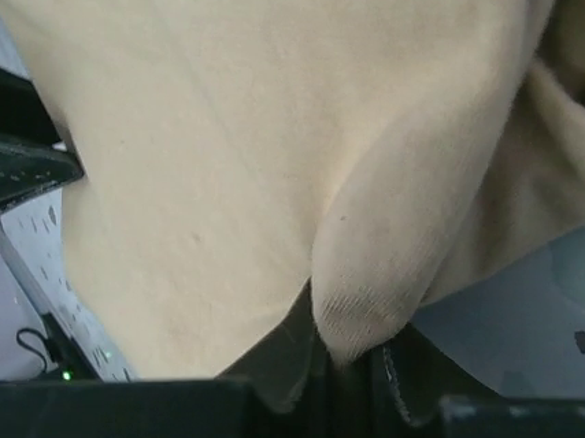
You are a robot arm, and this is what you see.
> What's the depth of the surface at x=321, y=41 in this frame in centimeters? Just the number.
10.7
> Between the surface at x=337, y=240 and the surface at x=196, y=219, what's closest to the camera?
surface at x=337, y=240
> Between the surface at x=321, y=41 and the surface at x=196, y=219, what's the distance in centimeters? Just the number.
9.2
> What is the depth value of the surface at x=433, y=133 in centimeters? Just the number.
8.6
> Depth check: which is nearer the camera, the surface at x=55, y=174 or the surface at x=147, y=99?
surface at x=147, y=99
